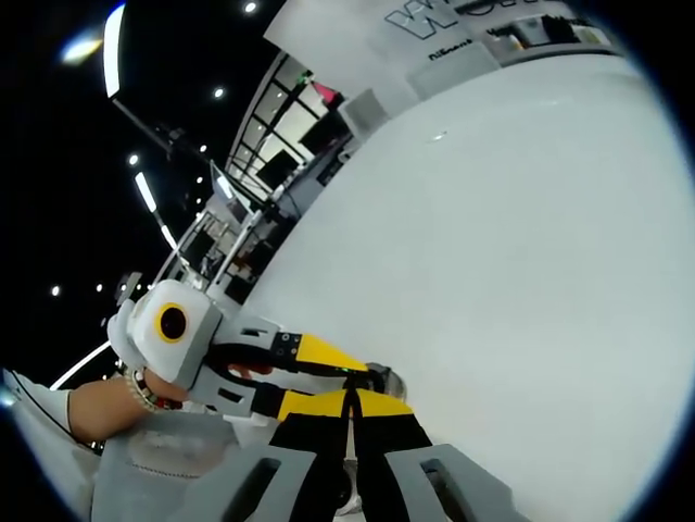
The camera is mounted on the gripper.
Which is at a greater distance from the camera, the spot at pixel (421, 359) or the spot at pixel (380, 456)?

the spot at pixel (421, 359)

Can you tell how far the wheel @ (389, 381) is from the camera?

around 4.9 in

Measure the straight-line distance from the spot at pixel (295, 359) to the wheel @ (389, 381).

around 2.4 in

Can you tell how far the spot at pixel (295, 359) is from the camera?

around 5.5 in

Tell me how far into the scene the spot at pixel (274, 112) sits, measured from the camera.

around 115.3 in

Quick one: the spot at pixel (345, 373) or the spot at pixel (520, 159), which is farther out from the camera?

the spot at pixel (520, 159)

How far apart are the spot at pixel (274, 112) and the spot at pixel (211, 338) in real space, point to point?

around 161.4 in

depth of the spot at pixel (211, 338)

around 6.1 in

